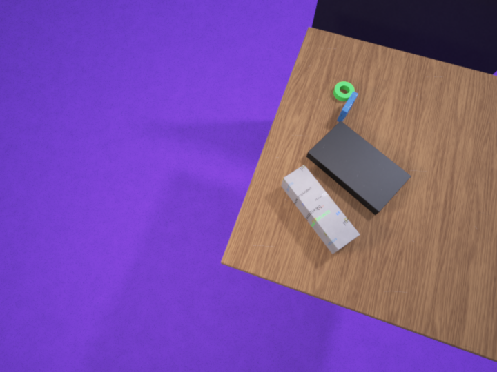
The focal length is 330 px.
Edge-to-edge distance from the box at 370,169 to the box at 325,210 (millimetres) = 51 mm
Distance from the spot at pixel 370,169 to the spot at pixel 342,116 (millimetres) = 184 mm
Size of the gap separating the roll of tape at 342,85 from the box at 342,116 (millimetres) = 7 mm
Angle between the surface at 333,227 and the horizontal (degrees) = 0 degrees
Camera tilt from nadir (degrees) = 21 degrees
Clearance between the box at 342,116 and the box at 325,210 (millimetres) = 212 mm
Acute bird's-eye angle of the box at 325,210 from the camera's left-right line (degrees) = 56 degrees
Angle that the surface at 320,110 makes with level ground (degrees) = 0 degrees
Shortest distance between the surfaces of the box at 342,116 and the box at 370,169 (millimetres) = 15 mm
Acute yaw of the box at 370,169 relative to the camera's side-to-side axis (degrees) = 45 degrees
